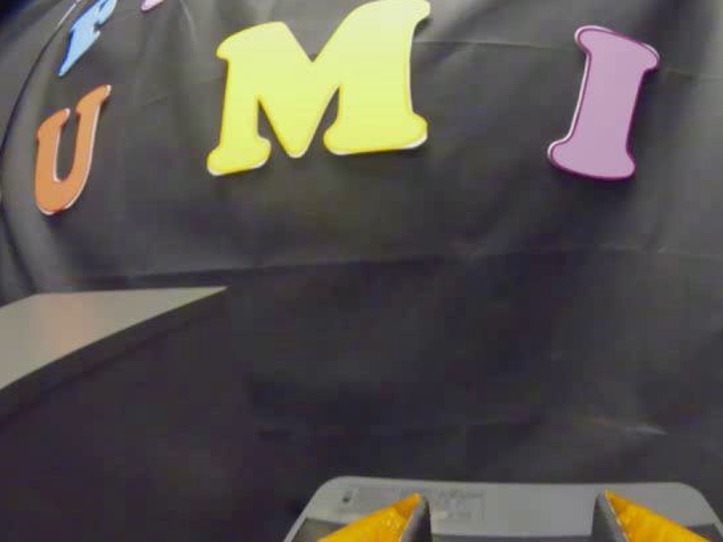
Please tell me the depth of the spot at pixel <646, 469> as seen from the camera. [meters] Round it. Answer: 0.61 m
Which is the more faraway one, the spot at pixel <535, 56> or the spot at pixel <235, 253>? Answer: the spot at pixel <235, 253>
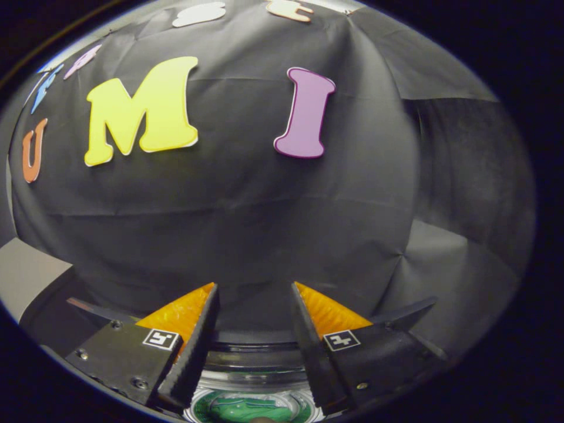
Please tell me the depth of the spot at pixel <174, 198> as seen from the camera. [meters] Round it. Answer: 0.44 m
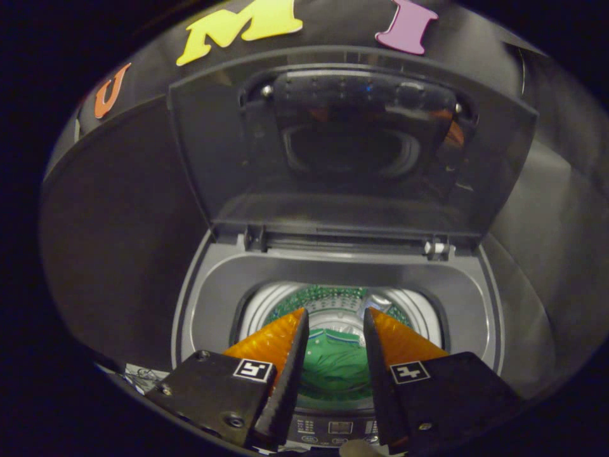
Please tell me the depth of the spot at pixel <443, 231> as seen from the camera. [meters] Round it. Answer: 0.20 m
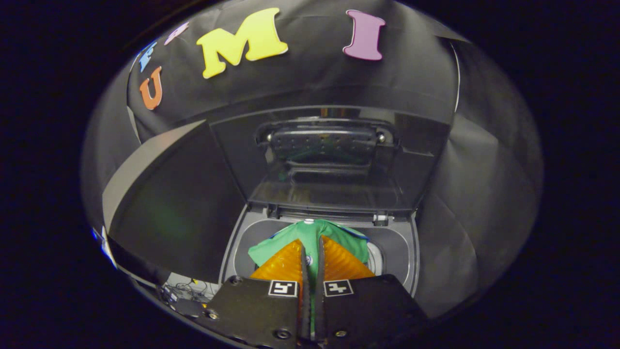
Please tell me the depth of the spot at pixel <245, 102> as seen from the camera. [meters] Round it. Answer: 0.52 m
